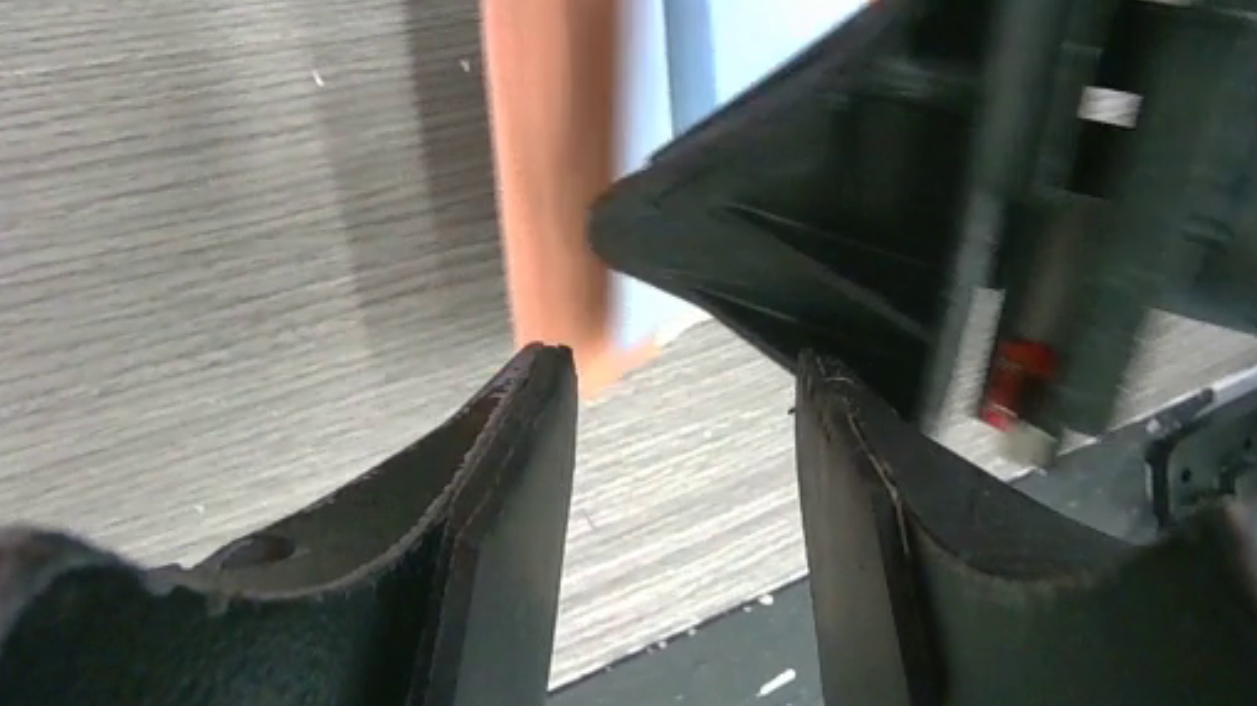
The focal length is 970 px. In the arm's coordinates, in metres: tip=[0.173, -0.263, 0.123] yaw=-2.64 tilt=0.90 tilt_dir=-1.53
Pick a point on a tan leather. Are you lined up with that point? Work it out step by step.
Tan leather: at (566, 82)
Going straight down, the gripper lands at: (472, 288)
Offset right in the image ≈ 0.009 m
Offset up in the image ≈ 0.049 m
Image right, in the arm's axes = (cos(yaw), sin(yaw)) = (cos(-2.64), sin(-2.64)) = (-0.877, -0.481)
Image up, in the arm's axes = (-sin(yaw), cos(yaw)) = (0.481, -0.877)
Move = offset right * image right + offset up * image up = 0.009 * (-0.877, -0.481) + 0.049 * (0.481, -0.877) = (0.016, -0.047) m
Target = tip + move = (0.173, -0.263) + (0.016, -0.047) = (0.189, -0.310) m
Distance to move = sqrt(0.016^2 + (-0.047)^2) = 0.050 m
Lined up (within 0.02 m)? 0.050 >= 0.02, so no
